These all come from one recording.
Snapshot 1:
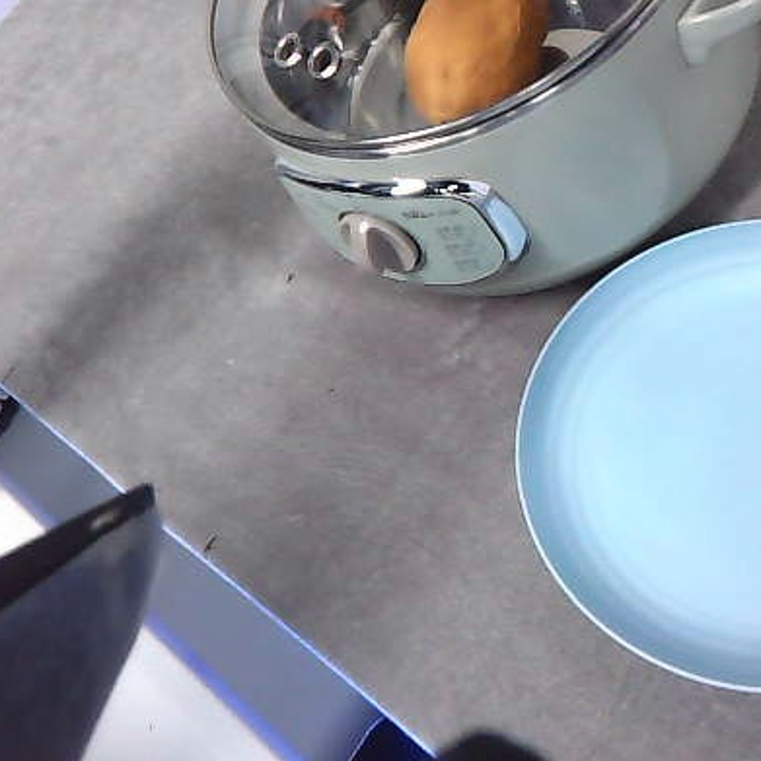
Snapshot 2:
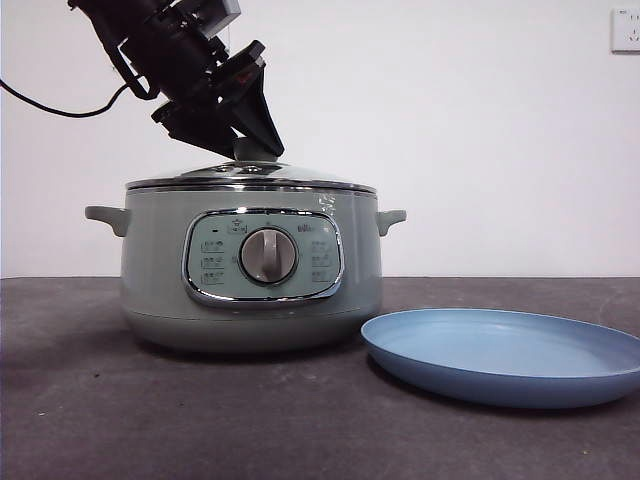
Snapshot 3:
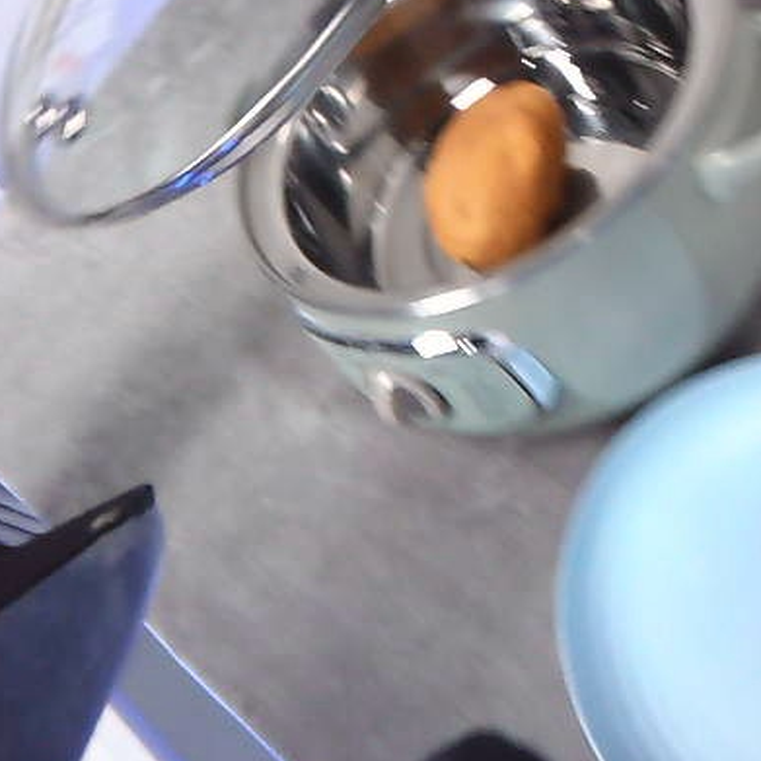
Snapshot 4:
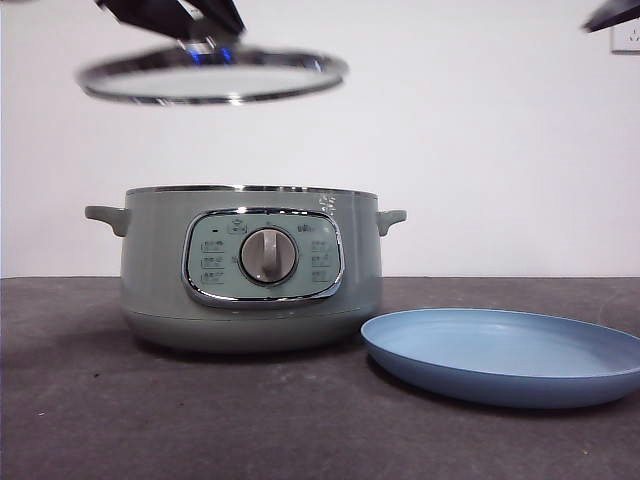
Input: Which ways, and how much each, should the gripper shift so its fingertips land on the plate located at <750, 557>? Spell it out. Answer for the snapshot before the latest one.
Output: Right one hundred fifteen millimetres, down one hundred forty-one millimetres, forward one hundred eighty-eight millimetres
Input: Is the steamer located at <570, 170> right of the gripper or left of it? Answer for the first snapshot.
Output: Right
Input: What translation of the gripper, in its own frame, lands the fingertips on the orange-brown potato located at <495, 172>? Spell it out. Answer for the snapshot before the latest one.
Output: Right twelve millimetres, up zero millimetres, forward two hundred eighty millimetres
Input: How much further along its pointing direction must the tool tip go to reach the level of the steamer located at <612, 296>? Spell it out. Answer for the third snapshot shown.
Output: Two hundred three millimetres
